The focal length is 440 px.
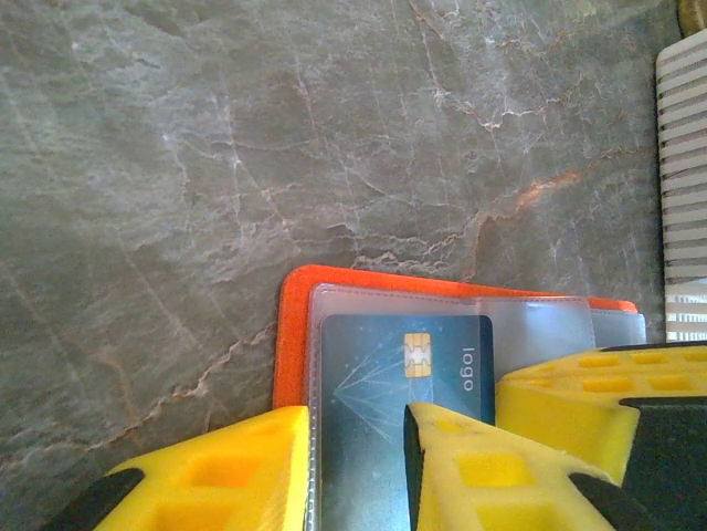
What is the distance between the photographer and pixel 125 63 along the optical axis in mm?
81

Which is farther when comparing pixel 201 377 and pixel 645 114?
pixel 645 114

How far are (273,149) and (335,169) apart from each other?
0.02 metres

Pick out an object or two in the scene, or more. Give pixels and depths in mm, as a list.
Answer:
- long white tray (685, 166): 228 mm
- open card holder (291, 343): 97 mm
- teal credit card (376, 365): 105 mm

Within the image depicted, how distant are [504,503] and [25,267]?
3.18 inches

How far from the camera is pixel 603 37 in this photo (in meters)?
0.21

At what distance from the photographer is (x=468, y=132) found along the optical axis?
5.63 inches

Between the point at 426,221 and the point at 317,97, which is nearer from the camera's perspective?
the point at 317,97

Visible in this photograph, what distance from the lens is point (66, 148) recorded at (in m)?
0.07

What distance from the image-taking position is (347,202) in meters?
0.11

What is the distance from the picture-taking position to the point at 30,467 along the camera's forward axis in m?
0.07

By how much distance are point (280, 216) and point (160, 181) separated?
0.03 meters

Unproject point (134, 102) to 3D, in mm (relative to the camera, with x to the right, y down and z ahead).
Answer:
(-41, -31, 82)

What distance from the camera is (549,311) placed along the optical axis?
0.468ft

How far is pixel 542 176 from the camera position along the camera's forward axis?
170 millimetres

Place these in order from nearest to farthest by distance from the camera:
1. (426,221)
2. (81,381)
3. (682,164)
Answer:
(81,381) → (426,221) → (682,164)

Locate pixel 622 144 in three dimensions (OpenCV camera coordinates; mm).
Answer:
(140, -62, 219)

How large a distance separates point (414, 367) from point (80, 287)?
0.08 meters
